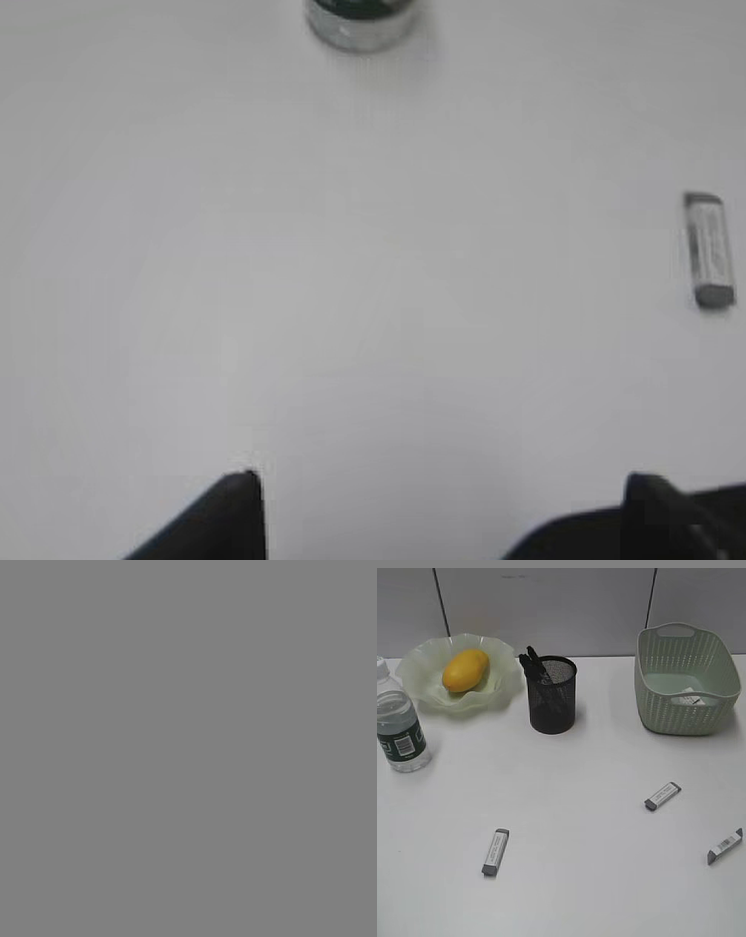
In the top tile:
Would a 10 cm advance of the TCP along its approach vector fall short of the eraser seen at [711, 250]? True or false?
True
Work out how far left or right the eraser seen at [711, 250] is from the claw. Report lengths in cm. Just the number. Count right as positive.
13.3
